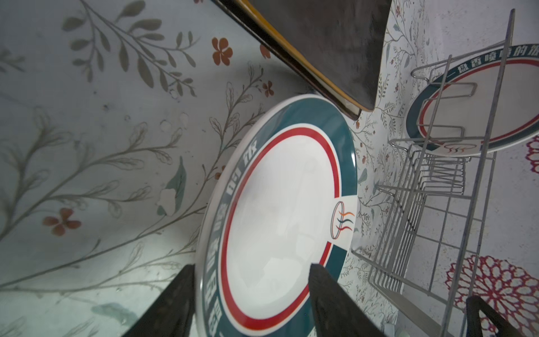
1. Tell me the along-axis distance from the gripper's tips to the round teal-rimmed plate @ (279, 220). Answer in m.
0.068m
2. How far laterally do the gripper fingers have to travel to be aligned with the round teal-rimmed plate @ (279, 220) (m)?
0.025m to the right
